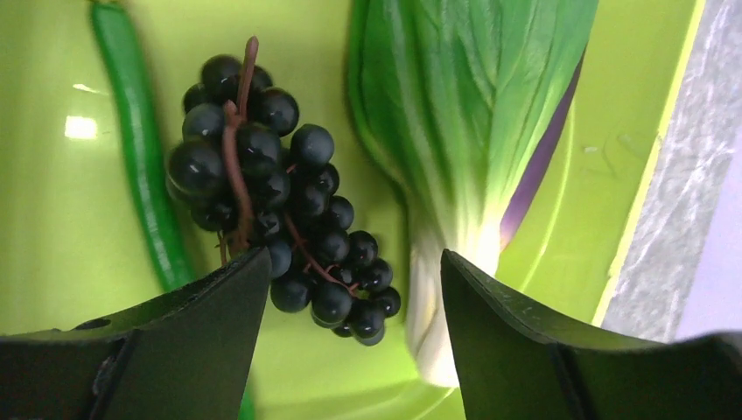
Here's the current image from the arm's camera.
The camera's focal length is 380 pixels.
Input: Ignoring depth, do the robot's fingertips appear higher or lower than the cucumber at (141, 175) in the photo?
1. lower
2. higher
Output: 1.
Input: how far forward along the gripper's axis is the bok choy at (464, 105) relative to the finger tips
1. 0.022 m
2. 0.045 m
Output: 2.
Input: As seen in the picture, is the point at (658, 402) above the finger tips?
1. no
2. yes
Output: 1.
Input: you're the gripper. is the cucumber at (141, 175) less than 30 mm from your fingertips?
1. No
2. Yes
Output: 1.
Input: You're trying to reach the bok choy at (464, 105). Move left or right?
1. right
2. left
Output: 1.
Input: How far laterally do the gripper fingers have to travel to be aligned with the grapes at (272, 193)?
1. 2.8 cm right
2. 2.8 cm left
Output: 2.
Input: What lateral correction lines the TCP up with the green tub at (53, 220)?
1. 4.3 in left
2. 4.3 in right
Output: 1.
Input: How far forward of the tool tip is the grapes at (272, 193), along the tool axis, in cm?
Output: 0.6 cm
